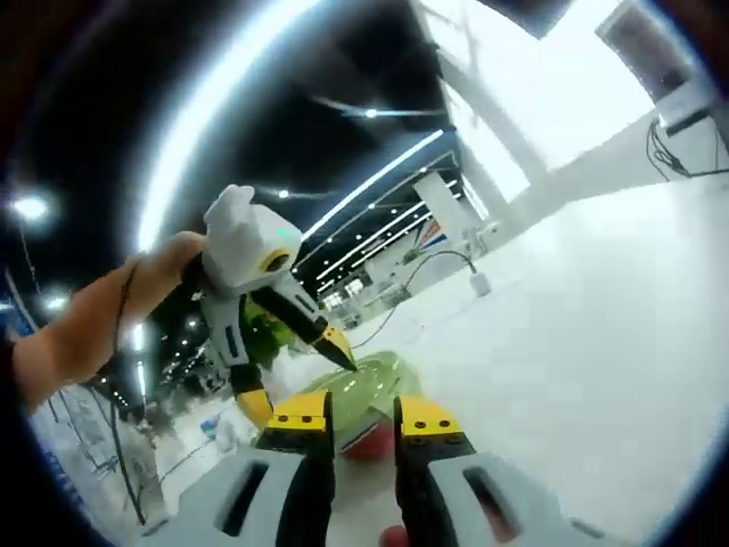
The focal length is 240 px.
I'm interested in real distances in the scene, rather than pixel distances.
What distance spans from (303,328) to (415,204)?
5.741 metres

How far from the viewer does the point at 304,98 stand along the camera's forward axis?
6.530 feet

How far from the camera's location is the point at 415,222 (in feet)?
18.169

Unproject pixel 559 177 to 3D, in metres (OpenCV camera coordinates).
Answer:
(1.453, -0.835, 1.372)

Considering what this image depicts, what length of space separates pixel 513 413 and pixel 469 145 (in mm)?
4292

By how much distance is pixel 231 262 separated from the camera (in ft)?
0.519

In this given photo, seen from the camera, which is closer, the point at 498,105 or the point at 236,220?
the point at 236,220

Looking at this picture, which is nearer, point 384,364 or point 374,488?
point 374,488

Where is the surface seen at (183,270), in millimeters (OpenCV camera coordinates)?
(-179, -11, 171)

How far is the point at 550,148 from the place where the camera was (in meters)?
1.243

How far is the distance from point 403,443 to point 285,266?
0.167 metres

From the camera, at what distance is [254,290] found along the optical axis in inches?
8.11

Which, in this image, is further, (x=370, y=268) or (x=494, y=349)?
(x=370, y=268)

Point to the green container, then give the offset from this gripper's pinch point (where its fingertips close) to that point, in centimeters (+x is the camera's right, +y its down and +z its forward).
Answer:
(370, 382), offset (-1.7, 3.0, 6.6)

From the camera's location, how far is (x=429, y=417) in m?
0.081

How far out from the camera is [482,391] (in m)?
0.195

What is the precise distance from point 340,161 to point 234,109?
1912 millimetres

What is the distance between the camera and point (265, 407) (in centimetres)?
15.0
